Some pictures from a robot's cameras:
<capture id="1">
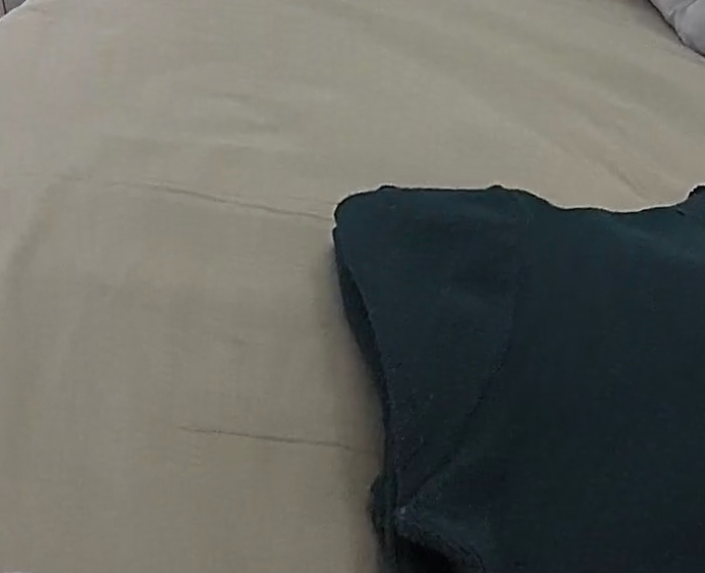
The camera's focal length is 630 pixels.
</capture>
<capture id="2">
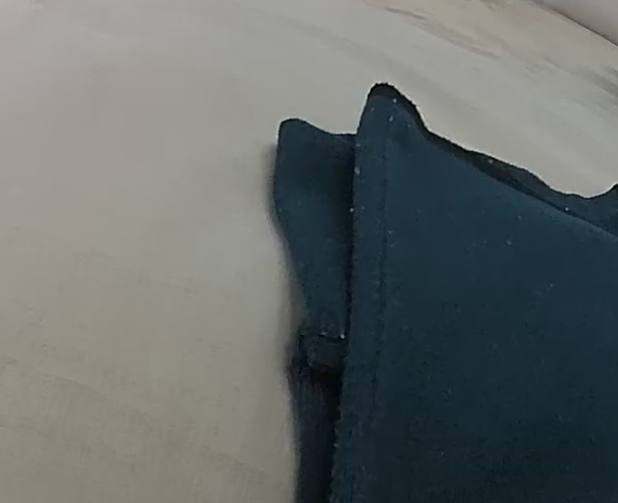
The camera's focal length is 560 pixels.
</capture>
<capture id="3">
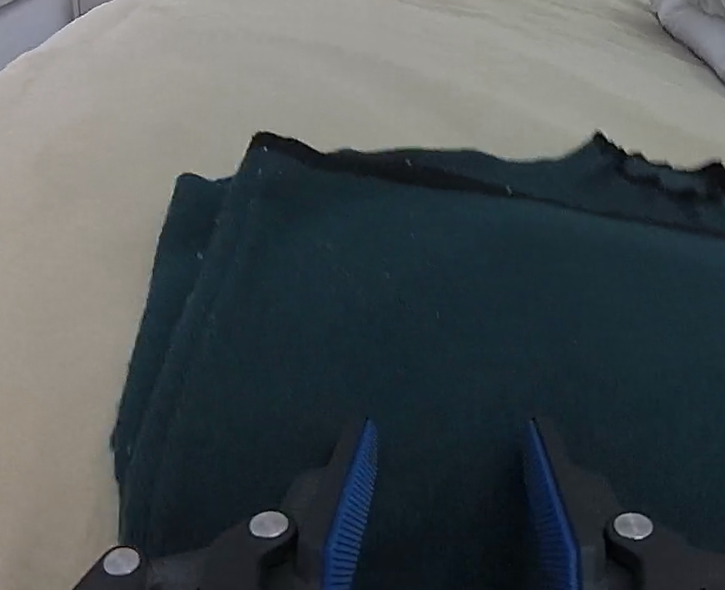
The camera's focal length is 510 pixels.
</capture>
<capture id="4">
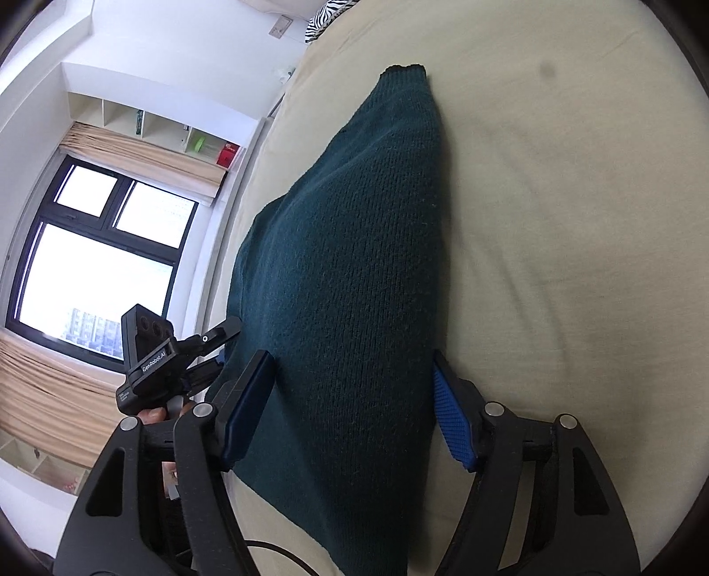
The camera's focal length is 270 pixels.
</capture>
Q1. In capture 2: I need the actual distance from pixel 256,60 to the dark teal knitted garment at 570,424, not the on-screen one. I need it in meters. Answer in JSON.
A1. {"answer_m": 0.306}

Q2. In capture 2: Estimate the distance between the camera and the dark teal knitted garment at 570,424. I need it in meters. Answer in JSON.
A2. {"answer_m": 0.159}

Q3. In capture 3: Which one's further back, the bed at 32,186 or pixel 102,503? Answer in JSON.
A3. {"answer": "bed at 32,186"}

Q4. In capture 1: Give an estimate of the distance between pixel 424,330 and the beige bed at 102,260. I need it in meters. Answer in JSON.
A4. {"answer_m": 0.147}

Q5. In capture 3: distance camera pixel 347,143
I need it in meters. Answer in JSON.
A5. {"answer_m": 0.280}

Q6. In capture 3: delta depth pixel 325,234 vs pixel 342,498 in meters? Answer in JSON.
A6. {"answer_m": 0.102}

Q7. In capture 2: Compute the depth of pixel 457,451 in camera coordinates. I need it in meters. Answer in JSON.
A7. {"answer_m": 0.141}

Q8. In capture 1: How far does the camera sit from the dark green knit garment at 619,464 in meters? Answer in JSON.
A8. {"answer_m": 0.181}

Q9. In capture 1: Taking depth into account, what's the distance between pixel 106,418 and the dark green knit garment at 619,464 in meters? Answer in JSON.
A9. {"answer_m": 0.174}

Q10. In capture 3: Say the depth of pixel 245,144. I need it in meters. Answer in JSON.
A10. {"answer_m": 0.275}

